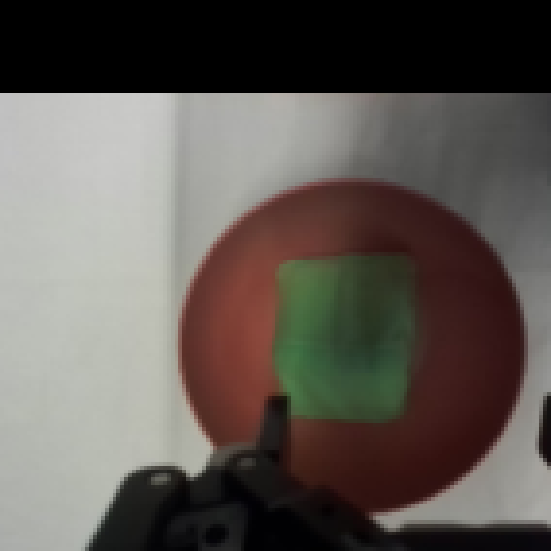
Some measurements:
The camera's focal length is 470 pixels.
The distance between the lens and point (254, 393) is 28.7 cm.
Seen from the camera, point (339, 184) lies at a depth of 22.7 cm.
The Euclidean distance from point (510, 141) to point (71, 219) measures 27.0 cm.
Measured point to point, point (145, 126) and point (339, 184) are 14.2 cm apart.
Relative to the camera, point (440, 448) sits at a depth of 24.7 cm.
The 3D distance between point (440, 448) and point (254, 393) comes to 11.6 cm.
